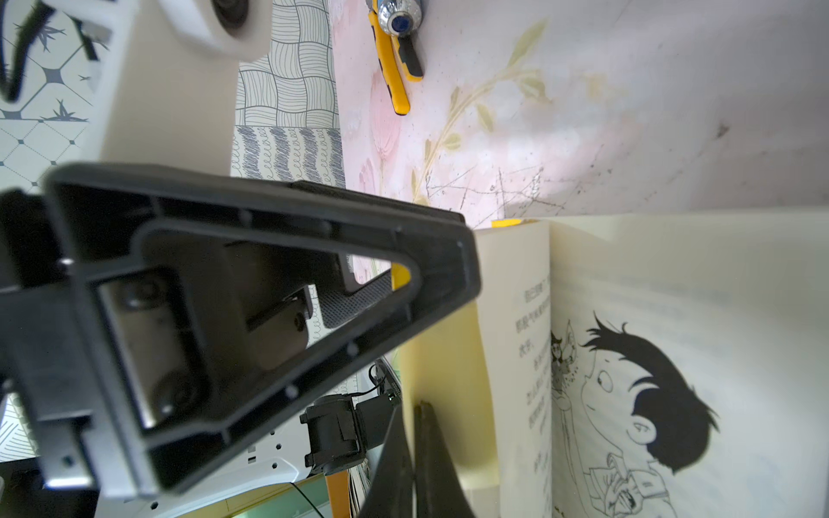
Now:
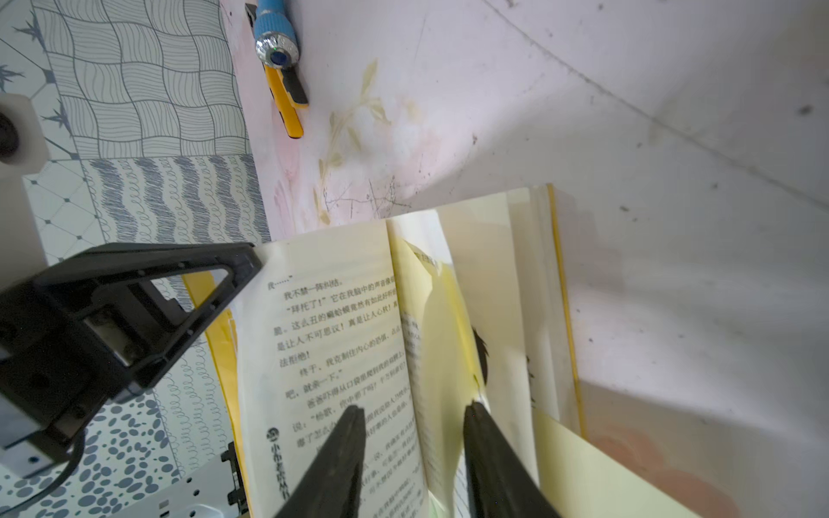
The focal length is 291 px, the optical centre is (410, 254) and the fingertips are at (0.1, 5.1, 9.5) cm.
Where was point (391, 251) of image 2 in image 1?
[551, 261]
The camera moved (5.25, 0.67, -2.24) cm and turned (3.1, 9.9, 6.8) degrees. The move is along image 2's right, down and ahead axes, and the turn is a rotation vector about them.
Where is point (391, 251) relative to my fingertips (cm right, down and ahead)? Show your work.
Match in image 1: (551, 261)
Lens distortion: small
With the camera's turn undone = (551, 261) rotated by (-3.1, -9.9, -6.8) degrees = (494, 263)
Shift in x = 494 - 391 = 103 px
Pixels from centre = 494 - 410 = 84 px
Depth = (focal length * move right - pixels from centre * move ahead) / shift = (291 * 5.25 - 84 * (-2.24)) / 103 = (1527.75 - (-188.16)) / 103 = 1715.91 / 103 = 16.7 cm
Right of the camera = (x - centre x) * depth / focal length = (391 - 410) * 16.7 / 291 = -1.1 cm
Down from the camera = (y - centre y) * depth / focal length = (251 - 254) * 16.7 / 291 = -0.2 cm
Offset = (right, down, depth) - fingertips = (-1.1, -0.2, 16.7) - (0.1, 5.1, 9.5) = (-1.2, -5.3, 7.2) cm
Would closing now pinch that exact spot? no
